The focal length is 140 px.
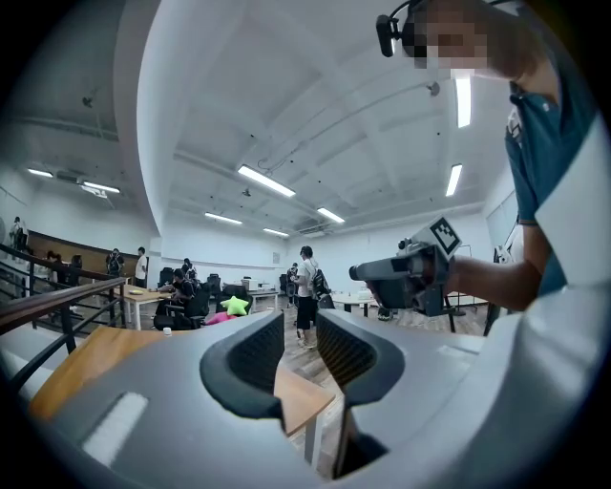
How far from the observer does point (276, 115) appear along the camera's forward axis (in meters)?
1.992

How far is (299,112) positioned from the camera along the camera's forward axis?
196.8 cm

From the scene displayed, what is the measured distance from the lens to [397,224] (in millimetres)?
4694

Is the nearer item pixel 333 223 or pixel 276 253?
pixel 333 223

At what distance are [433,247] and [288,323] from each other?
379.4cm

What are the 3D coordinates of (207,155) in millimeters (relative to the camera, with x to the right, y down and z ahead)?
(-2184, -2003, 2628)

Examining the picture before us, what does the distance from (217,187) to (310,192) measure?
9.629ft

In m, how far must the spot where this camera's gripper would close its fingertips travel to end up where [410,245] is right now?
0.208

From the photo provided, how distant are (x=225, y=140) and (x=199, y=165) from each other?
89.8 cm

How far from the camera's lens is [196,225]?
4924mm

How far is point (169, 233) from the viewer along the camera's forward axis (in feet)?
13.603

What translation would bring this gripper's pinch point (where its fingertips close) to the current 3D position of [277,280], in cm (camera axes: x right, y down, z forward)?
(-126.8, 178.4, 667.8)

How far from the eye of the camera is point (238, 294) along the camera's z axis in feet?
6.255

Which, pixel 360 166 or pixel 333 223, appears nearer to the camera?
pixel 360 166

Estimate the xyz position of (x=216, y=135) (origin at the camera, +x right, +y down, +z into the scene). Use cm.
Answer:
(-172.8, -214.0, 219.9)

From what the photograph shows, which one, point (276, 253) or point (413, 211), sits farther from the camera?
point (276, 253)

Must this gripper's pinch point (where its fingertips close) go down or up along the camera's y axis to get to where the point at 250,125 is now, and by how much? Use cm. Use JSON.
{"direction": "up", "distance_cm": 222.6}

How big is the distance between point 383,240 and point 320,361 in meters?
4.558

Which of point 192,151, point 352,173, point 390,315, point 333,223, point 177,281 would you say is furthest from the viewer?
point 333,223

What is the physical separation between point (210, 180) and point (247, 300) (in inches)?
139.13

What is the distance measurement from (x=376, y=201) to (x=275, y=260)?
5.166 metres

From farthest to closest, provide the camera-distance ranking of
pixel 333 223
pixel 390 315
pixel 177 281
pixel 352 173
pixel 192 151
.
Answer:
pixel 333 223, pixel 352 173, pixel 390 315, pixel 192 151, pixel 177 281

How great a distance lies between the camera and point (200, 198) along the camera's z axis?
13.710 ft

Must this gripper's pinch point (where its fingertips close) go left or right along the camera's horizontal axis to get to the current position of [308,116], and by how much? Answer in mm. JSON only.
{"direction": "right", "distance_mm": 91}

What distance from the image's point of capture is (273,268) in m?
6.830

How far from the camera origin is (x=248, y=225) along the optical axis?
19.536ft

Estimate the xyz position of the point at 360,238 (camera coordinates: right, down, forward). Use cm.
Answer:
(224.5, -17.0, 541.5)
